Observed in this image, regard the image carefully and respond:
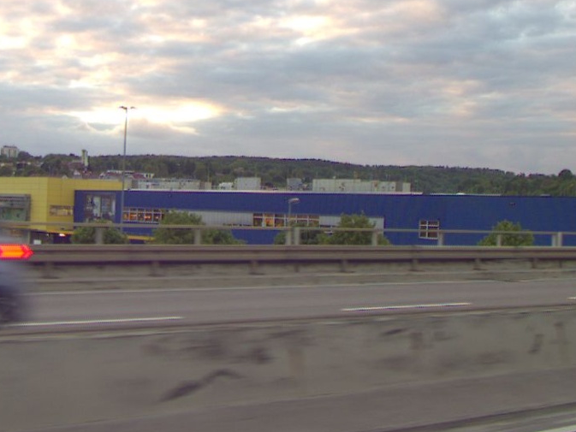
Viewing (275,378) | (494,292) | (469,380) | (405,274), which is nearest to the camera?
(275,378)

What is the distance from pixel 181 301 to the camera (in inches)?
535

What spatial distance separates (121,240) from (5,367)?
3.66 metres

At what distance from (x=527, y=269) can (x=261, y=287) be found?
9565 mm

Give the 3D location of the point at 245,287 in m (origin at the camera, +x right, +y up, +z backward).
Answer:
(-0.89, -1.38, -16.95)

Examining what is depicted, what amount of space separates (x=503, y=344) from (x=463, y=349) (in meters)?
0.60

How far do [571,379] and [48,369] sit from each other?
5.21 metres

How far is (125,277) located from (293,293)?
24.4 feet

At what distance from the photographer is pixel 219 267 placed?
58.5ft

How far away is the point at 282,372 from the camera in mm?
6550

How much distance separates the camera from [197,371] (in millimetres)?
6064

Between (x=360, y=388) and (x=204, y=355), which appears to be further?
(x=360, y=388)

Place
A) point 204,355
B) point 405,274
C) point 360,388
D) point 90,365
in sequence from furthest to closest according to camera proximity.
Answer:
1. point 405,274
2. point 360,388
3. point 204,355
4. point 90,365

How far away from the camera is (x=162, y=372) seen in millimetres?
5867

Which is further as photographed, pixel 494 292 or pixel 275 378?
pixel 494 292

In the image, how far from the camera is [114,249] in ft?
27.9

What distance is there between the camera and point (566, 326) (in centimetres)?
899

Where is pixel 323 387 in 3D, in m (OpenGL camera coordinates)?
(0.27, -1.32, -6.80)

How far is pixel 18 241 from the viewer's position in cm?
794

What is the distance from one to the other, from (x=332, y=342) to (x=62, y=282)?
112 inches

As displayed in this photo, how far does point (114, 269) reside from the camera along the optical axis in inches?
335

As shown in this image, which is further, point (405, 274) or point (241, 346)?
point (405, 274)

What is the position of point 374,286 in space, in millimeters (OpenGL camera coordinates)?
(1793, -1463, -18647)
